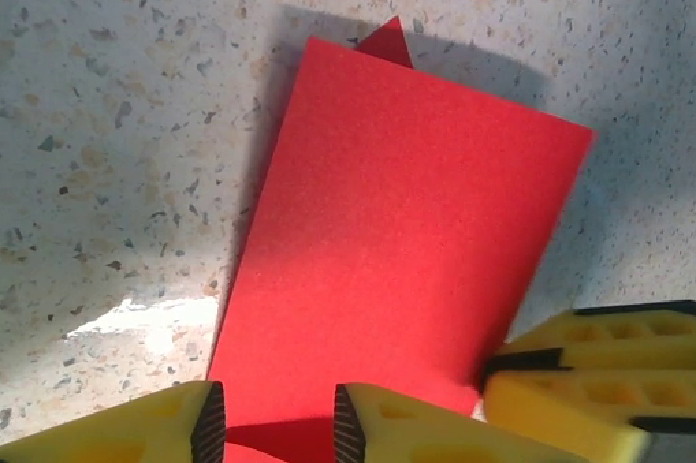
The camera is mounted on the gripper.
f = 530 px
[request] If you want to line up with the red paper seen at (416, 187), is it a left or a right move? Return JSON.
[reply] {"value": "right"}
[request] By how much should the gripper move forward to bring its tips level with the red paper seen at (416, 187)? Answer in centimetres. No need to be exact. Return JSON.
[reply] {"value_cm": 5}
